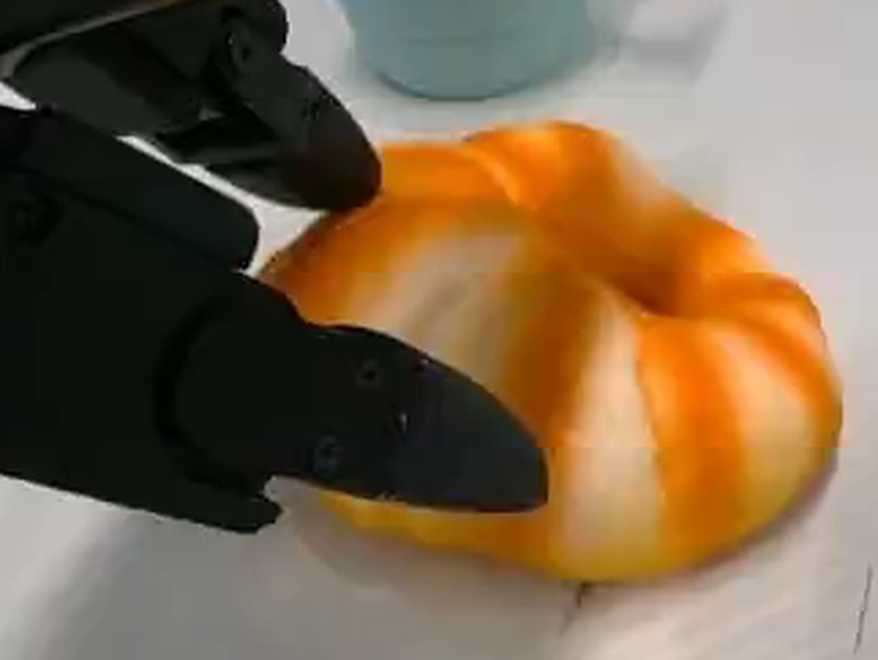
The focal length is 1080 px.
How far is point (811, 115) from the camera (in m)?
0.283
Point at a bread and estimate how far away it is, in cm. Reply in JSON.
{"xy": [587, 347], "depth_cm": 17.1}
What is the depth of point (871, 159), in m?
0.267
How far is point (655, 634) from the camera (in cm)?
17.6
